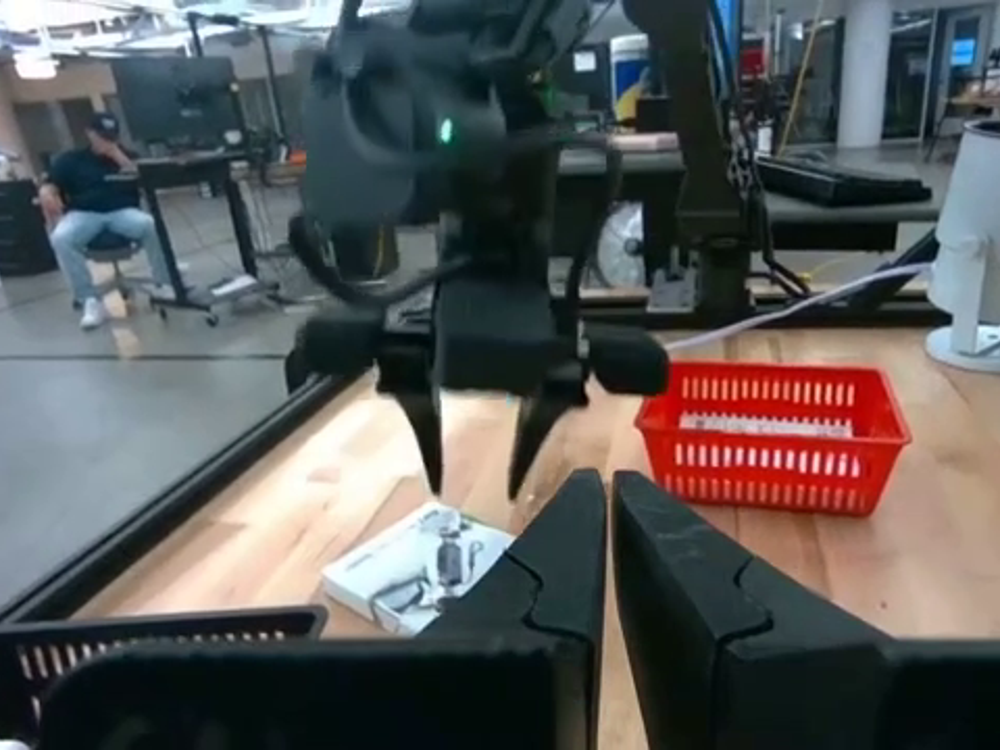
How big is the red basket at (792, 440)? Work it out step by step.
Actual size: about 15.1 cm
Edge pixels: (642, 434), (906, 442)
Size in pixels = sqrt((906 - 642)^2 + (442 - 434)^2) = 264 px
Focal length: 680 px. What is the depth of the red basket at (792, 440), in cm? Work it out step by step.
Depth = focal length * actual size / size in pixels = 680 * 15.1 / 264 = 38.9 cm
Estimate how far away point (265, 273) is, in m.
3.701
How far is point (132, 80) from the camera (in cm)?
288.9
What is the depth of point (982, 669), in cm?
3.5
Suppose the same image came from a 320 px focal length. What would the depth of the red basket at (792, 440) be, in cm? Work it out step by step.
Depth = focal length * actual size / size in pixels = 320 * 15.1 / 264 = 18.3 cm
